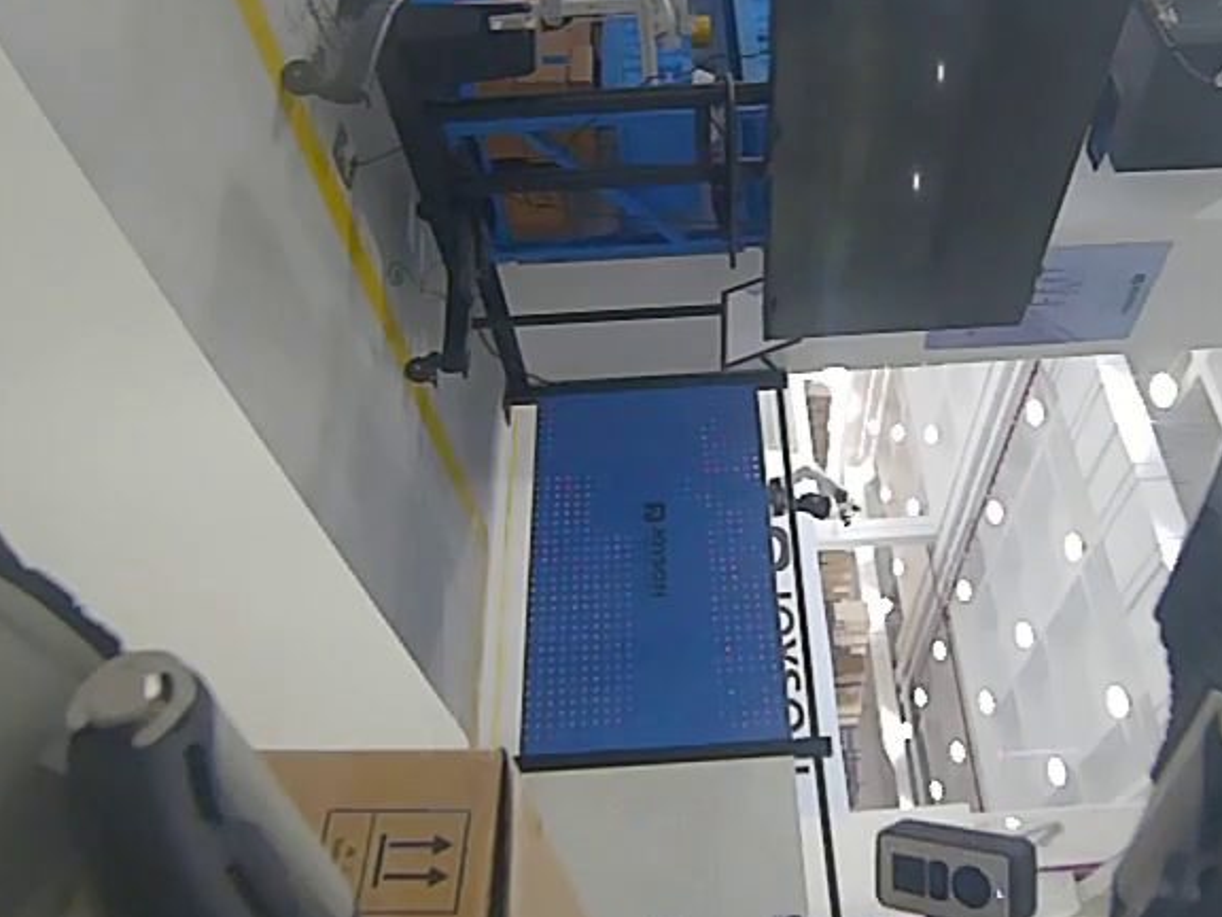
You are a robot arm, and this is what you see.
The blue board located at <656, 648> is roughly 86 cm across.
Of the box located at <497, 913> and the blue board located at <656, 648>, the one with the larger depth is the blue board.
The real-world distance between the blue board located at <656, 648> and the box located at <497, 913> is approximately 322 cm.
